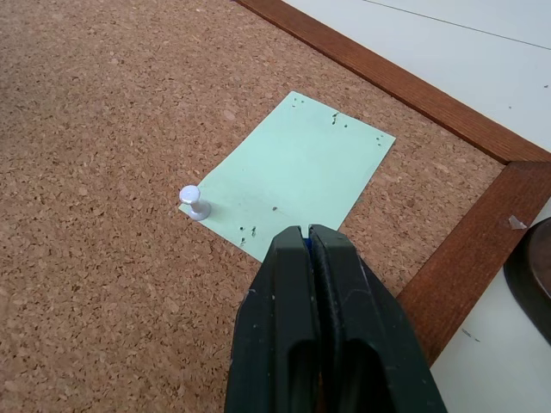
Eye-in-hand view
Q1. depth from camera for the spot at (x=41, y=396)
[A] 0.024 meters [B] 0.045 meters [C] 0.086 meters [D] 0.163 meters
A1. [C]

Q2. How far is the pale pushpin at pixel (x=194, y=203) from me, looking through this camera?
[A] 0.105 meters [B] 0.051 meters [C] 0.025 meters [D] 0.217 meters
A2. [A]

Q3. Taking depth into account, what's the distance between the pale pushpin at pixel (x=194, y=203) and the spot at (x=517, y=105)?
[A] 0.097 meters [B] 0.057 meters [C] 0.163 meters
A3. [C]

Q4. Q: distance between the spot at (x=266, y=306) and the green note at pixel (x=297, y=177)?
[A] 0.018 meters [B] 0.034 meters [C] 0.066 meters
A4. [C]

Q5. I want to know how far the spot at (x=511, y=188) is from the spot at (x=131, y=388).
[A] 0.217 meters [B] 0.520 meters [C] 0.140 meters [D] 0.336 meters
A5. [C]

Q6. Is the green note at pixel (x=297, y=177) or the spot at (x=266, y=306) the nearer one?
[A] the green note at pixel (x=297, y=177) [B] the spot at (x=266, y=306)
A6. [B]

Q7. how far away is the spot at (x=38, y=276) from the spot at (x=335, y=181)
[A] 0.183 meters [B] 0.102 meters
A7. [B]

